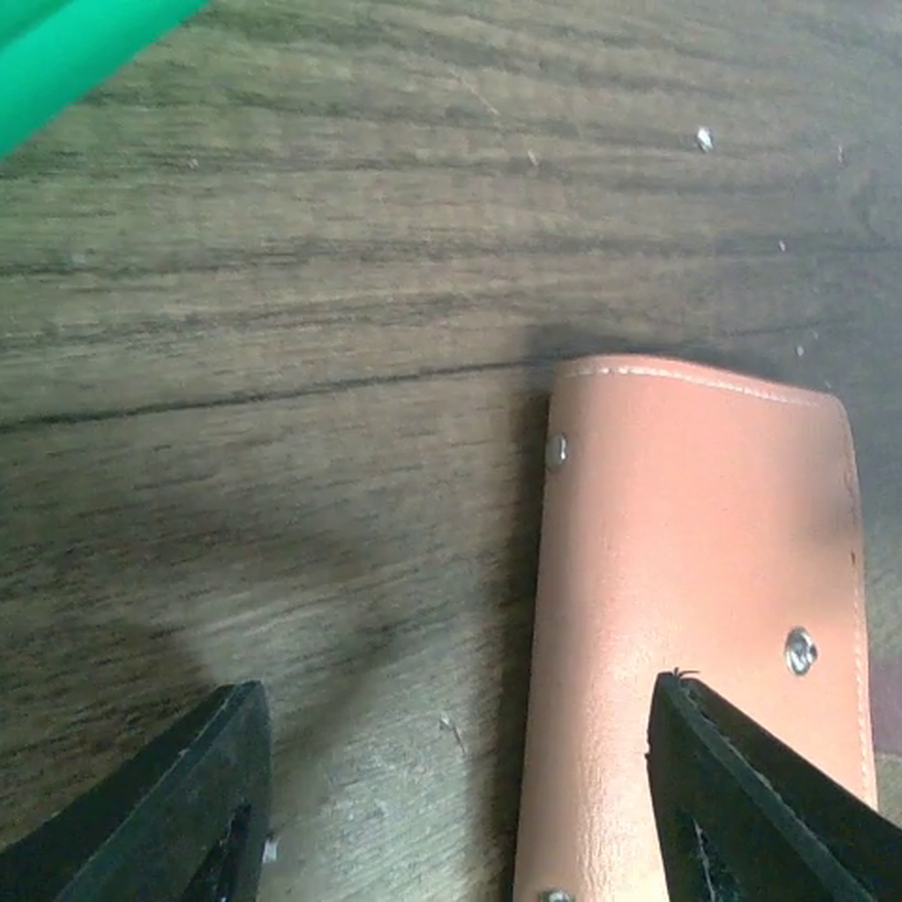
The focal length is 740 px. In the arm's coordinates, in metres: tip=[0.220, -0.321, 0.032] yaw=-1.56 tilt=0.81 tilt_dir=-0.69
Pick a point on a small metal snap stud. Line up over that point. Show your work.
Small metal snap stud: at (797, 649)
Going straight down, the gripper lands at: (378, 700)
Offset right in the picture ≈ 0.079 m
Offset up in the picture ≈ 0.004 m
Picture right, in the arm's axes = (cos(yaw), sin(yaw)) = (cos(-1.56), sin(-1.56)) = (0.011, -1.000)
Picture up, in the arm's axes = (-sin(yaw), cos(yaw)) = (1.000, 0.011)
Move = offset right × picture right + offset up × picture up = 0.079 × (0.011, -1.000) + 0.004 × (1.000, 0.011) = (0.005, -0.079) m
Target = tip + move = (0.220, -0.321) + (0.005, -0.079) = (0.225, -0.400) m
Length of the move = √(0.005² + (-0.079)²) = 0.079 m
Already lined up (within 0.02 m)? 0.079 ≥ 0.02, so no
